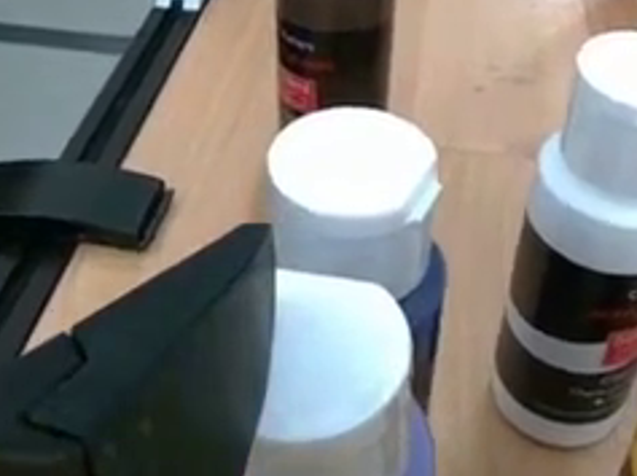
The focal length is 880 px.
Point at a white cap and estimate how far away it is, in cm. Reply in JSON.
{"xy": [350, 162], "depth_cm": 13.5}
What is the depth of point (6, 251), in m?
0.246
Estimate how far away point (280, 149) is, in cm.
13.6
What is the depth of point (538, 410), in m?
0.200
